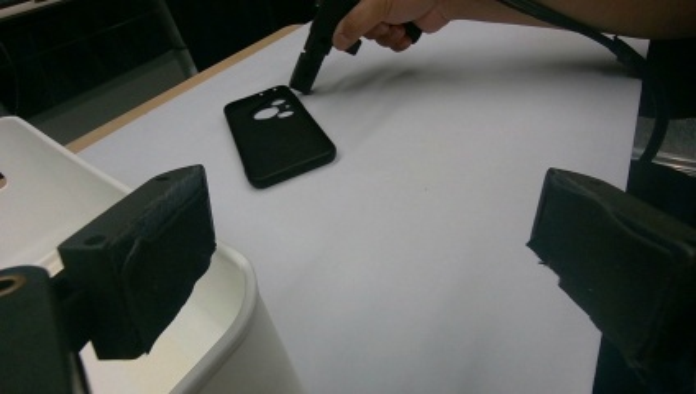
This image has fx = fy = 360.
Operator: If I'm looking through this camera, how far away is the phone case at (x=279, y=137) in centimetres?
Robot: It's 34.8 centimetres away.
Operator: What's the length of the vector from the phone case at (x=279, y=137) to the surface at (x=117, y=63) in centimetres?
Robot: Somewhere around 177.4 centimetres.
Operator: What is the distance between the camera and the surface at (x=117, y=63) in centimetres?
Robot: The depth is 167.4 centimetres.
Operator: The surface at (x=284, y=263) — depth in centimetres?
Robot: Somewhere near 22.9 centimetres.
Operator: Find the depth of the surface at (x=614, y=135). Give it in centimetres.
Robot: Around 27.2 centimetres.
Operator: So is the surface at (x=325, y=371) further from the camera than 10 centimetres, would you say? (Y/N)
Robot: Y
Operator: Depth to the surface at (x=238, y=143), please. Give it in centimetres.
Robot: Depth: 35.1 centimetres.
